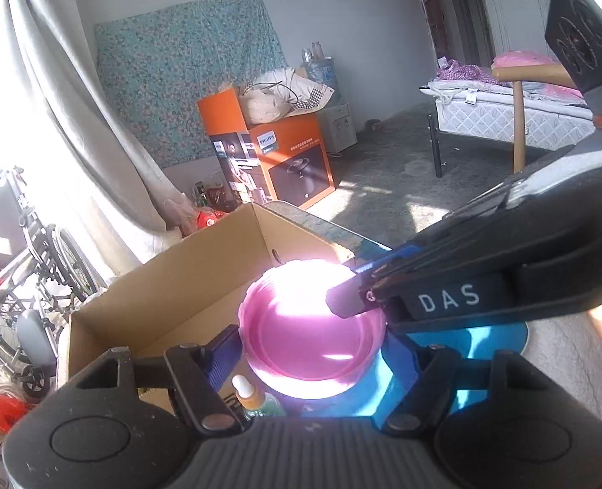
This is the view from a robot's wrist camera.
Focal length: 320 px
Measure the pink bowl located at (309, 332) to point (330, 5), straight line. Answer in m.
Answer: It comes to 2.909 m.
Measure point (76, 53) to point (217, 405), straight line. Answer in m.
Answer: It comes to 1.422 m.
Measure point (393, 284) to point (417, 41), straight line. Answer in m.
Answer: It comes to 3.754 m.
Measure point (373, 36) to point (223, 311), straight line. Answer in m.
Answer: It comes to 3.007 m.
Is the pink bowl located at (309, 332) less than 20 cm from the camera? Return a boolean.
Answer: True
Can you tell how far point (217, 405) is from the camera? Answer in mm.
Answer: 65 mm or so.
